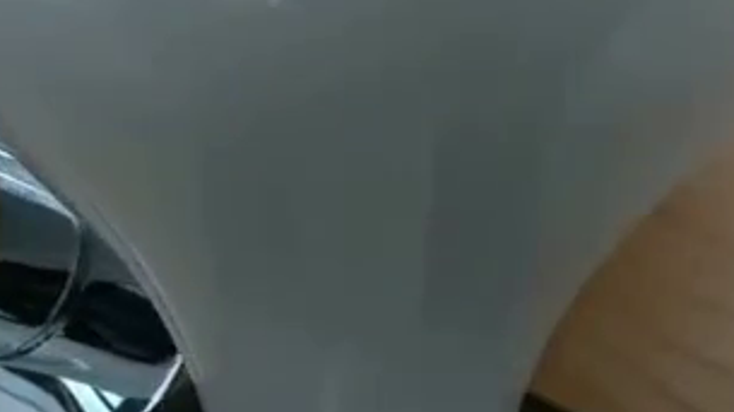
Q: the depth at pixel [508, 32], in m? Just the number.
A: 0.074
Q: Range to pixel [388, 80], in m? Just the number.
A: 0.073
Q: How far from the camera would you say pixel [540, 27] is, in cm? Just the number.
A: 7.5
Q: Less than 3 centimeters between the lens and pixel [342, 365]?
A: No.
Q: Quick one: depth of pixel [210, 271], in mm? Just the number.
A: 79
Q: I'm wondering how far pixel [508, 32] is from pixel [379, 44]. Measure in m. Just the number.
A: 0.012
